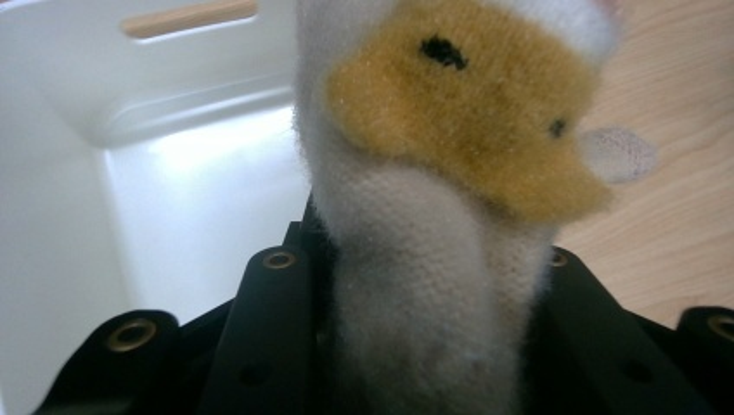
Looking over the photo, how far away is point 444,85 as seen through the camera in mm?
62

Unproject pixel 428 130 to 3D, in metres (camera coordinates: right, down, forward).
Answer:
(0.010, -0.013, 0.064)

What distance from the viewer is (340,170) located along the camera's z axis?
0.215ft

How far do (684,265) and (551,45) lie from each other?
0.33 metres

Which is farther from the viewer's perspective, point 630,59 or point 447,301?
point 630,59

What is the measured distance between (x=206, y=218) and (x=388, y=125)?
0.22 m

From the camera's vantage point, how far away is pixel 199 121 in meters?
0.26

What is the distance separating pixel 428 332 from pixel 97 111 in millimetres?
277

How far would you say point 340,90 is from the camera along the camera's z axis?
0.06 meters

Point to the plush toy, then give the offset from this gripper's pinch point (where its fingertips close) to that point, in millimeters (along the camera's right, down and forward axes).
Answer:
(450,163), offset (5, -10, -46)

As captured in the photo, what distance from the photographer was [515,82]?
6.0 centimetres

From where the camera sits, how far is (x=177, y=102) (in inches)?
10.24

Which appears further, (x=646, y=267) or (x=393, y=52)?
(x=646, y=267)

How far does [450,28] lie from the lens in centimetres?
6.0

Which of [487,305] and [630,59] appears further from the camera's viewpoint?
[630,59]

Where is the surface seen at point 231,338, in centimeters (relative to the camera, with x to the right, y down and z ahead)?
(-2.1, 2.0, 5.8)

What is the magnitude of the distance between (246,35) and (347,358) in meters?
0.23

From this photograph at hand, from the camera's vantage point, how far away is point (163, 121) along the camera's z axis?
257mm
